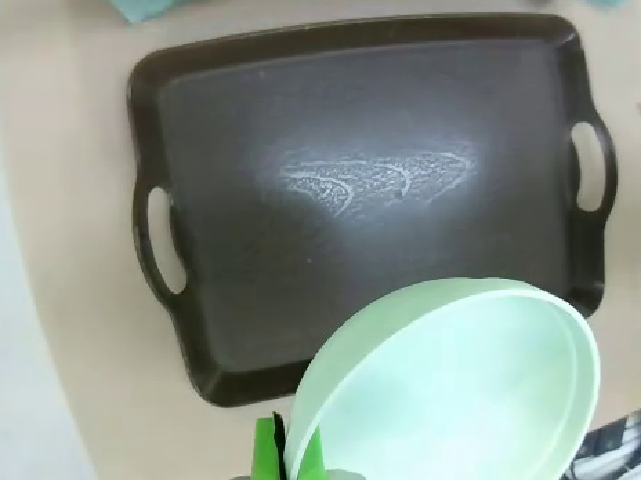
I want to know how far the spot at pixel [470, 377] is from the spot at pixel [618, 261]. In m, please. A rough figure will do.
0.39 m.
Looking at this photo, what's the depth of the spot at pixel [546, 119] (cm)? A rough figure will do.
42 cm.
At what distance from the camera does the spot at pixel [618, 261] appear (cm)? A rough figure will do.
46 cm.
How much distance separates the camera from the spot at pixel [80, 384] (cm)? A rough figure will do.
40 cm.
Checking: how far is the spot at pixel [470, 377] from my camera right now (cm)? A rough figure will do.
17 cm.
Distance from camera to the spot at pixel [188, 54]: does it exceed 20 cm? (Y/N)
Y.
